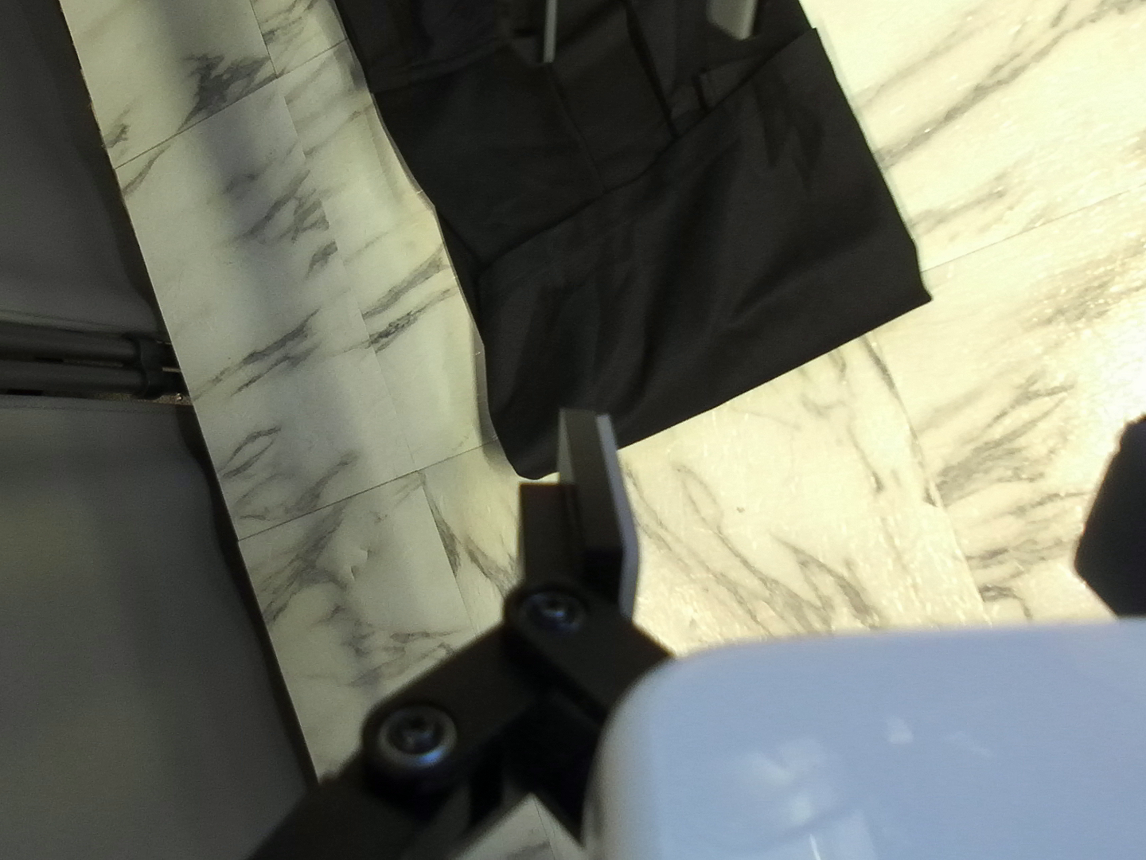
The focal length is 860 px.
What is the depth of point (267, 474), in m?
0.643
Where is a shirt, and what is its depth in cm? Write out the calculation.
Position in the image: (707, 256)
Edge pixels: (443, 237), (839, 87)
Size in pixels = sqrt((839 - 443)^2 + (237 - 87)^2) = 423 px
Physical size ≈ 26.0 cm
Distance = focal length * physical size / size in pixels = 860 * 26.0 / 423 = 52.9 cm
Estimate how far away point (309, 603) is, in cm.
63.5
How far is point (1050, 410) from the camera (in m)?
0.491
